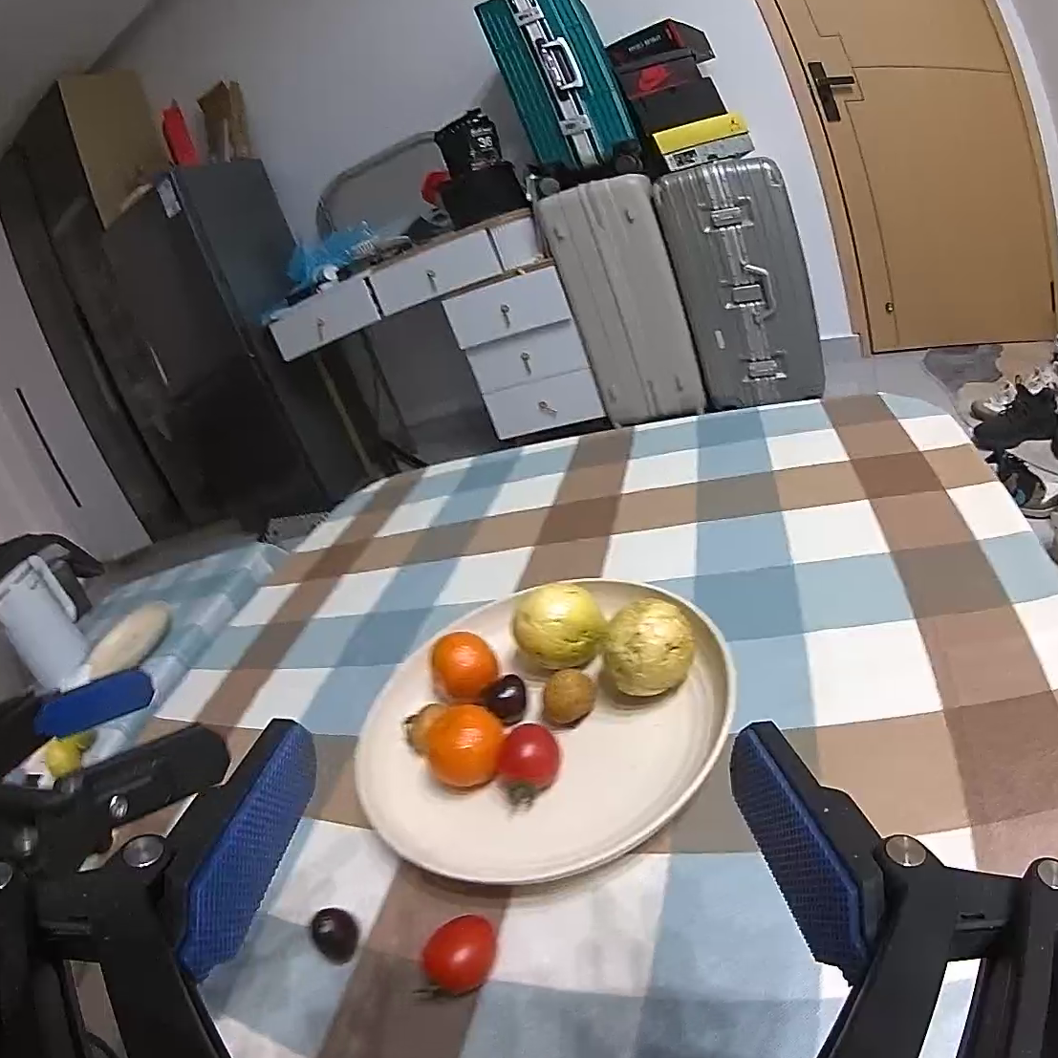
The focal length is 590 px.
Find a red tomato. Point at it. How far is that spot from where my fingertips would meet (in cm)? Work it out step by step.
Where the fingertips would meet: at (529, 739), depth: about 12.9 cm
Red tomato: at (528, 756), depth: about 26.1 cm
Forward = object depth - fingertip depth = 26.1 - 12.9 = 13.2 cm
Right of the fingertips: about 0.1 cm
Down from the fingertips: about 4.5 cm
Straight-line distance = sqrt(forward^2 + right^2 + down^2) = sqrt(13.2^2 + 0.1^2 + 4.5^2) = 13.9 cm
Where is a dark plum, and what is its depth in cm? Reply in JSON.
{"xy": [508, 697], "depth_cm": 30.7}
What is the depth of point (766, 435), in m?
0.498
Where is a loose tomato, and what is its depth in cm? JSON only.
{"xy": [461, 952], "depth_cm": 19.2}
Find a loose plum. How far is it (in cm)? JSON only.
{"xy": [336, 933], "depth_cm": 21.6}
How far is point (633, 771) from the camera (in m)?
0.263
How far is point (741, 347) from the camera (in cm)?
142.7
